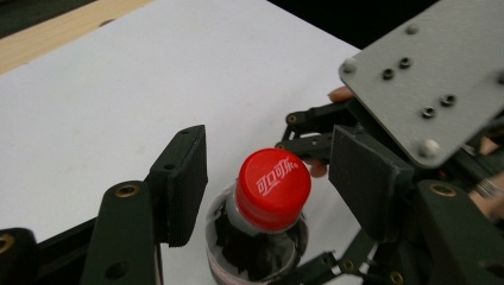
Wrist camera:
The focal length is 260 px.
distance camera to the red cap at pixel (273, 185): 10.8cm
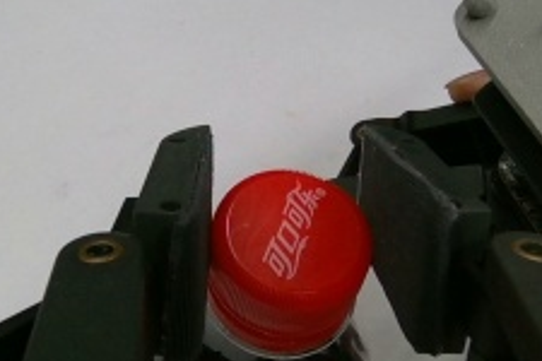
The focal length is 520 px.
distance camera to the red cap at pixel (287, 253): 8.7cm
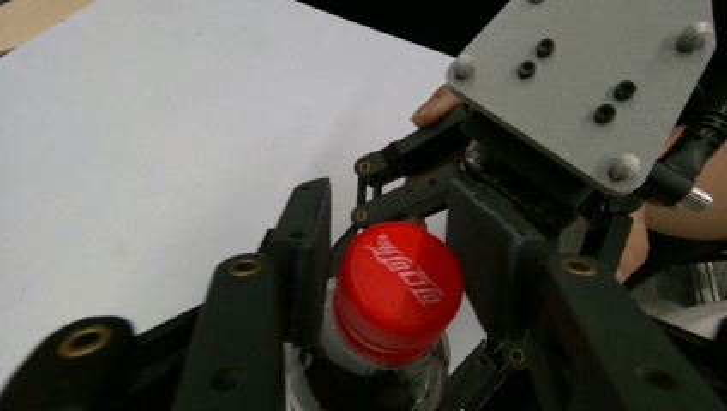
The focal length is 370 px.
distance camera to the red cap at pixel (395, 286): 8.2cm
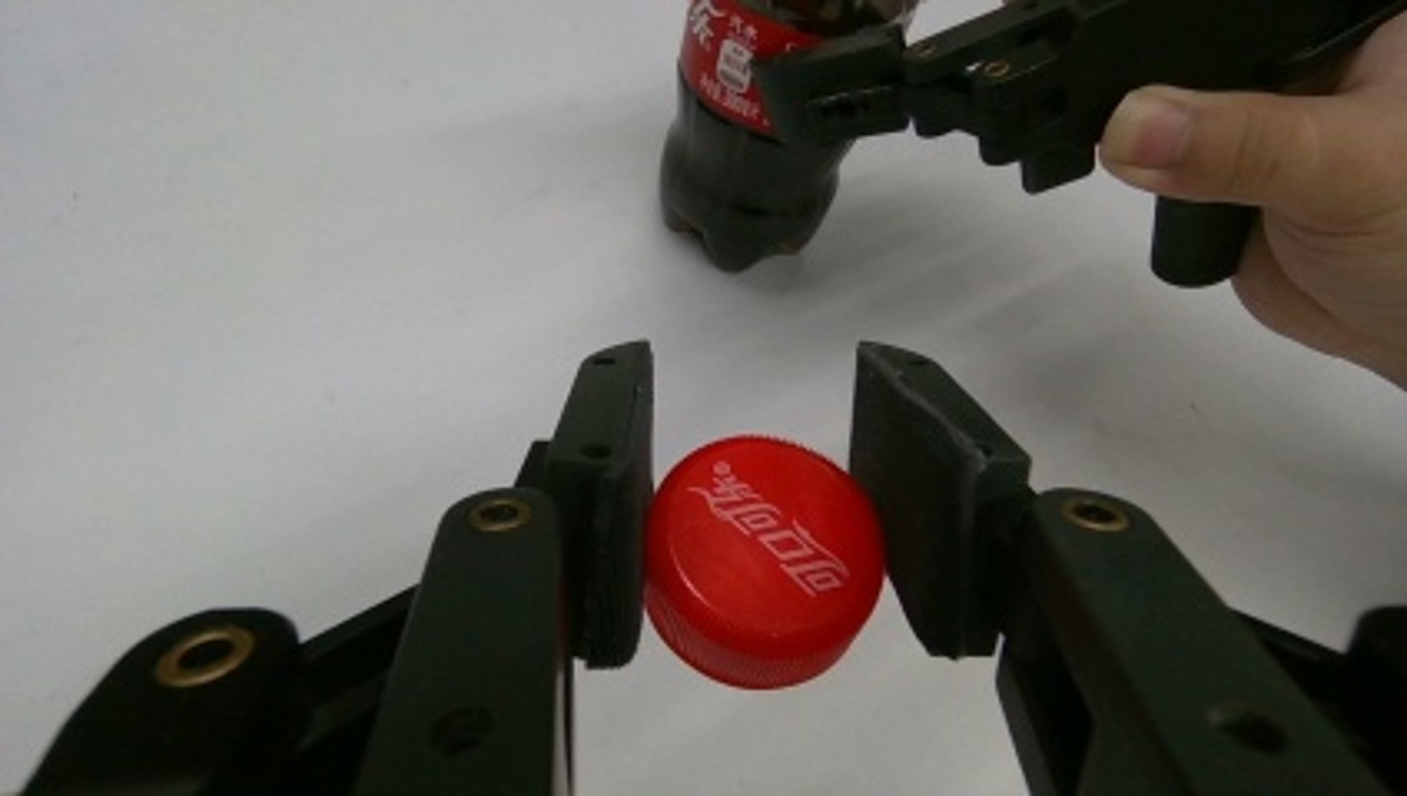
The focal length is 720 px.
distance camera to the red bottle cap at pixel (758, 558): 7.8cm
